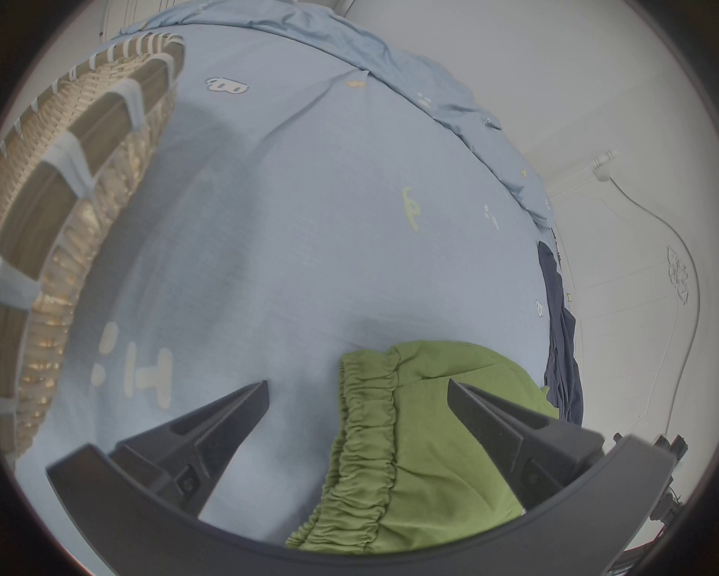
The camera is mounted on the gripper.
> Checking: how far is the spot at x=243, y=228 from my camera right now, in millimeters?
Roughly 101 mm.
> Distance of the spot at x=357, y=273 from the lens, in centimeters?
Roughly 13.0 cm.
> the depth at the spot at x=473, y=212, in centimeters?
Roughly 24.8 cm.
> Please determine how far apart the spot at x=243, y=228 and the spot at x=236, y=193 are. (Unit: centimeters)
Roughly 2.6 cm.
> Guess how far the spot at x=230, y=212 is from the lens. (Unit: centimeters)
Roughly 9.9 cm.
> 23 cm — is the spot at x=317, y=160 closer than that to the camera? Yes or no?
Yes.
